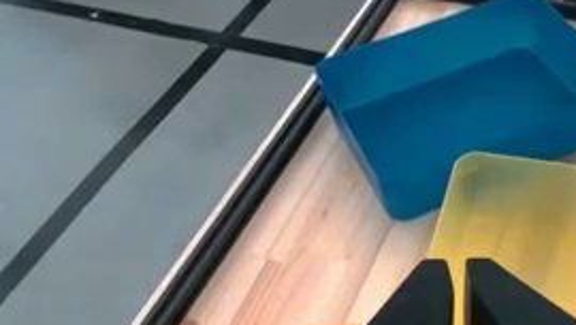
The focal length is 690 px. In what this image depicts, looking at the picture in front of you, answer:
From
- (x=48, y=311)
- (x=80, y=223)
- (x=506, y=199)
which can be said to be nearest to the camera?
(x=506, y=199)

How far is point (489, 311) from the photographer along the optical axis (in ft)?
0.27

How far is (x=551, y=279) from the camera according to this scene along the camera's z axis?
0.55 meters

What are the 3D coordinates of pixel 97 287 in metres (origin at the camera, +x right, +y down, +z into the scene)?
(-0.461, 0.309, 1.792)

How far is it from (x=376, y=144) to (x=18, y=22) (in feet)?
7.77

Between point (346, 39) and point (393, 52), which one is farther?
point (346, 39)

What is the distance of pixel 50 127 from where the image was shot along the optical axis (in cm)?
228.2

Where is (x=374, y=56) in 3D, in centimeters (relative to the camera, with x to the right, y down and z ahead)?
(9.1, -10.9, 71.2)

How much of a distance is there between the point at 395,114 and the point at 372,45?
75 mm

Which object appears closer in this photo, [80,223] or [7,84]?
[80,223]

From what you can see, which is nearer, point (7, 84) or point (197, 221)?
point (197, 221)

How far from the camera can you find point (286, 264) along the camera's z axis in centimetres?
61.8

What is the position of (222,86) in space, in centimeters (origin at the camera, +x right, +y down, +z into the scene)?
(-19.5, -23.9, 224.9)

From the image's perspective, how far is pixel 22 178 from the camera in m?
2.14

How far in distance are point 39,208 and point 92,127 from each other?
12.76 inches

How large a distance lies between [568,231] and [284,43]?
1846 mm

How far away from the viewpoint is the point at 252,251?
637 mm

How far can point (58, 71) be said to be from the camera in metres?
2.48

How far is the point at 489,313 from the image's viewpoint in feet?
0.27

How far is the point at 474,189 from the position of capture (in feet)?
1.93

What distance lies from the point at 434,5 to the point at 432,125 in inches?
8.41

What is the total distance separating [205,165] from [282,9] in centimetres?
76.2

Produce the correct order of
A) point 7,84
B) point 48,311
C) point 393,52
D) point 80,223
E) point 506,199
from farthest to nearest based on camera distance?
1. point 7,84
2. point 80,223
3. point 48,311
4. point 393,52
5. point 506,199
